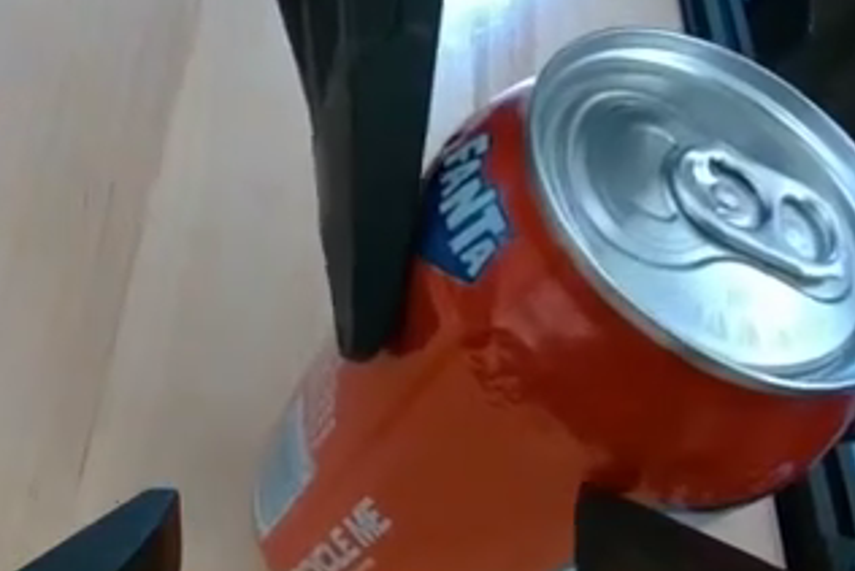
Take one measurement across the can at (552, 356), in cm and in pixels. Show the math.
Actual size ≈ 12.7 cm
Opposite edges: (268, 567), (849, 137)
Apparent size = √((849 - 268)² + (567 - 137)²) = 723 px
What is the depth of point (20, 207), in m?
0.223
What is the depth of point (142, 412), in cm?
20.6
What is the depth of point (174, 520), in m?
0.102
